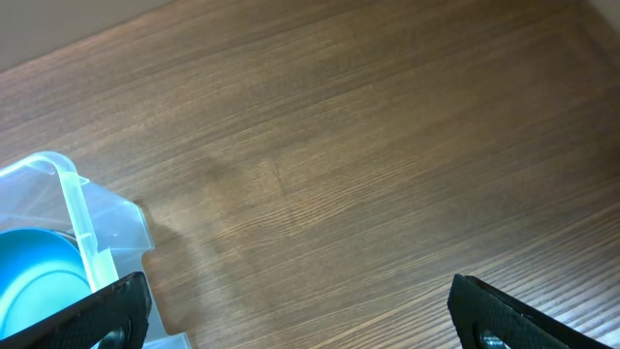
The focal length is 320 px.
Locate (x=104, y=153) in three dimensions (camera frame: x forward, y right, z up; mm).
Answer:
(412, -268, 26)

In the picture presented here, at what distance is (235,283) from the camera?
0.359 m

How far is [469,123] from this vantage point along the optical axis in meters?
0.394

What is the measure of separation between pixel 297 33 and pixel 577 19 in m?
0.382

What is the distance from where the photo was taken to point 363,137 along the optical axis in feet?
1.304

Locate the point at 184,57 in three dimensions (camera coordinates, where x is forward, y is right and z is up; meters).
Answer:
(0.444, -0.174, 0.164)

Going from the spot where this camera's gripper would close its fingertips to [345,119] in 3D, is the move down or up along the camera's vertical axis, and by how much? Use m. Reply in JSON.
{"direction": "up", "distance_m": 0.104}

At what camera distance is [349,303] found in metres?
0.346

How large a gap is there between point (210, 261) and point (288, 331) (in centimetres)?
11.8

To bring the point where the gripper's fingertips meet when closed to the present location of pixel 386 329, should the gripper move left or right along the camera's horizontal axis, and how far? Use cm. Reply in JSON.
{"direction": "right", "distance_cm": 8.5}

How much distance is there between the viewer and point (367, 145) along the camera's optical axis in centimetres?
39.4

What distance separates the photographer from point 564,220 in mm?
356

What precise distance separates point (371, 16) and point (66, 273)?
1.630ft

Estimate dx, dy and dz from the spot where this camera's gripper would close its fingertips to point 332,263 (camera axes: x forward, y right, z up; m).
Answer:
(0.264, 0.029, -0.068)

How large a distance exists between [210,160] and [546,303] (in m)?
0.417

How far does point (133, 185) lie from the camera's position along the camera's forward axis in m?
0.398

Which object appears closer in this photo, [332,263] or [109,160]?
[332,263]

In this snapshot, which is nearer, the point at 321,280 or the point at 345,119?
the point at 321,280

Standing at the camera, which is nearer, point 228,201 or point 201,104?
point 228,201

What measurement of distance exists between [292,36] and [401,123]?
19.8 cm

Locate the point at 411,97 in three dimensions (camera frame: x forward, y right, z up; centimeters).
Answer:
(40.8, 13.5, 9.9)

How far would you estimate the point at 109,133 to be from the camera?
419 millimetres

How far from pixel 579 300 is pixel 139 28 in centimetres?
65.6

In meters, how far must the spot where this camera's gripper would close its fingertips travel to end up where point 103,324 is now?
0.052

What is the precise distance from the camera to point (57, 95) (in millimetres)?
440
